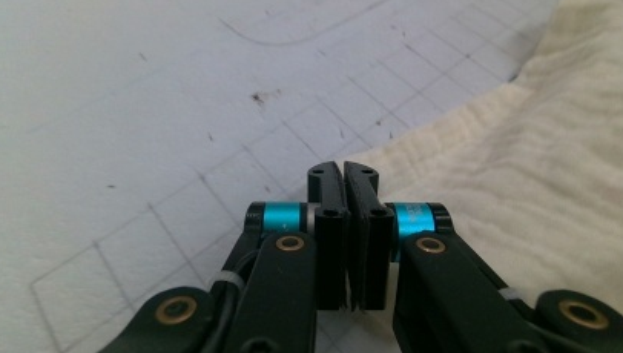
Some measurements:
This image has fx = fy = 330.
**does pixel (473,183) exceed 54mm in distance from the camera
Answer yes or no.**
yes

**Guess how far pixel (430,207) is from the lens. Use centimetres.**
approx. 8.6cm

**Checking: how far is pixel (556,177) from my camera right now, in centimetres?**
approx. 13.1cm

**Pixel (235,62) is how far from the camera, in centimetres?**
approx. 15.3cm

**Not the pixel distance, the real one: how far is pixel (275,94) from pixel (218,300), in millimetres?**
approx. 102mm

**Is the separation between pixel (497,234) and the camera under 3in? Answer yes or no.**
no

